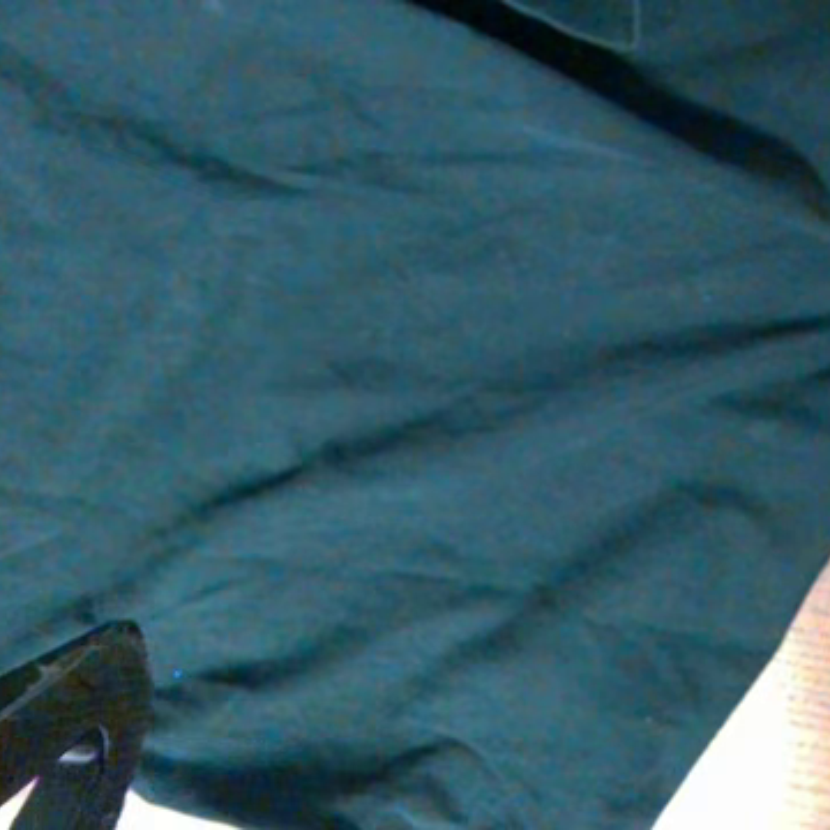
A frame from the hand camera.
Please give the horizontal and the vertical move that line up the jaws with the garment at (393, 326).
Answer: 38 mm left and 1 mm up
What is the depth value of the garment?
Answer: approximately 226 mm
